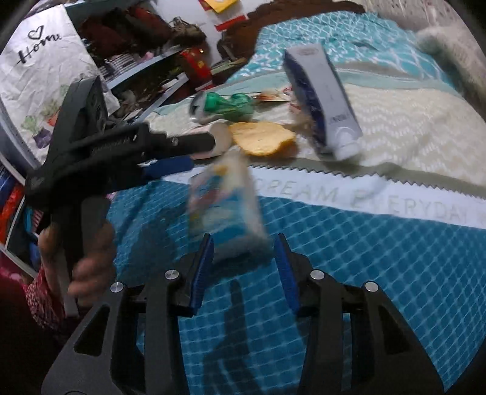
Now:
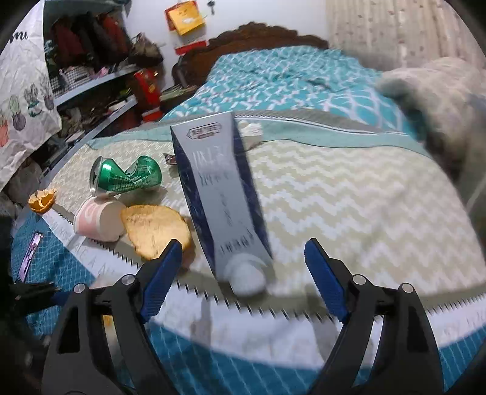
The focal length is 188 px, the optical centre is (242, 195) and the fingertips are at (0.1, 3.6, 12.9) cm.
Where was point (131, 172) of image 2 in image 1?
[230, 100]
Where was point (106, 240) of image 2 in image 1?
[210, 156]
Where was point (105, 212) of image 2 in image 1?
[213, 127]
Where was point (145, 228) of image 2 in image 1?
[250, 139]
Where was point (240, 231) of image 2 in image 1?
[340, 110]
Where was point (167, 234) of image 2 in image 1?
[270, 141]
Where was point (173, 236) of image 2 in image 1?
[276, 140]
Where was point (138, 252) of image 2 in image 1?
[249, 153]
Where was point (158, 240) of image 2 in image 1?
[263, 145]
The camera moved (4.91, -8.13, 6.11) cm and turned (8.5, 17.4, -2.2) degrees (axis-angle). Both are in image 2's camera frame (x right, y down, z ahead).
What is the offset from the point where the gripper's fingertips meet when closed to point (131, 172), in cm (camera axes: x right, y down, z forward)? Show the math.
In image 1: (230, 100)
Lens distortion: too large to triangulate
Depth by eye ≈ 23.9 cm
Right of the camera ≈ -16.3 cm
Down from the camera ≈ -3.5 cm
From the fingertips = (right, down, depth) − fingertips = (-16.3, -3.5, 23.9) − (0.1, 3.6, 12.9) = (-16.4, -7.1, 11.0) cm
Between the fingers? no
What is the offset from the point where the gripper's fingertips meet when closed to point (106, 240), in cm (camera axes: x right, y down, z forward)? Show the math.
In image 1: (210, 156)
Lens distortion: too large to triangulate
Depth by eye ≈ 18.7 cm
Right of the camera ≈ -17.4 cm
Down from the camera ≈ 5.7 cm
From the fingertips = (right, down, depth) − fingertips = (-17.4, 5.7, 18.7) − (0.1, 3.6, 12.9) = (-17.5, 2.1, 5.8) cm
Between the fingers? no
